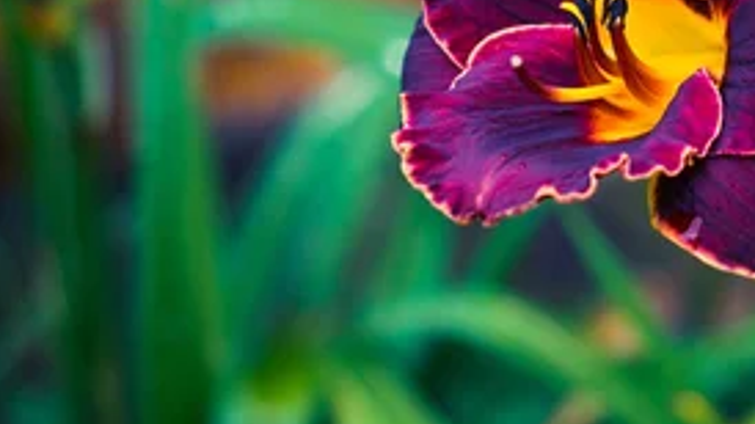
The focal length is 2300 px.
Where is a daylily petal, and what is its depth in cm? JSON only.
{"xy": [533, 133], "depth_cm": 53.0}
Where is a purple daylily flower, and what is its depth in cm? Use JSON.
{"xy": [659, 39], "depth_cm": 56.0}
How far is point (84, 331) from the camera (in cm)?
83.4
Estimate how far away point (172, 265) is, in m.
0.916
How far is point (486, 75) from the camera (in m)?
0.531
